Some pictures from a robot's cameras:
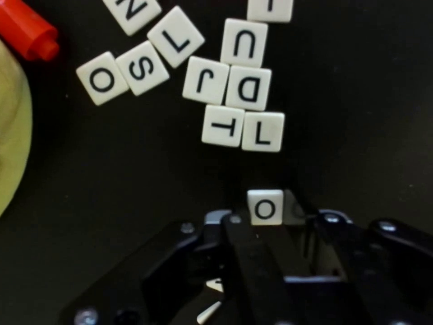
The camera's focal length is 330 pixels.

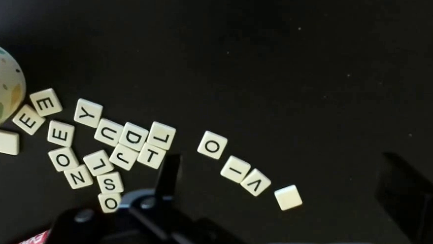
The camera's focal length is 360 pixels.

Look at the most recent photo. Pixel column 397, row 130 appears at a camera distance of 11.1 in.
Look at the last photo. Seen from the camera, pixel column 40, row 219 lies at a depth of 12.8 in.
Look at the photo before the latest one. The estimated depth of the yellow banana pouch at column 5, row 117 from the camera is 5.5 in.
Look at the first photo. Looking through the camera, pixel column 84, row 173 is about 6.7 in away.
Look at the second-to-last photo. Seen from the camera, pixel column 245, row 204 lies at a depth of 6.8 in.
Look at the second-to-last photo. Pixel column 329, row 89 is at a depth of 6.2 in.
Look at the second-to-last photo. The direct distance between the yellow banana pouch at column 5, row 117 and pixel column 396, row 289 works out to 6.0 in.
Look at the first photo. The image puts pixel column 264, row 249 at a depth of 4.0 in.
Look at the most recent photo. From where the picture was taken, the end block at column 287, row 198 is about 12.1 in away.
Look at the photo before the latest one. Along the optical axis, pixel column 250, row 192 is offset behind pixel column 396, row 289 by 3.6 in.
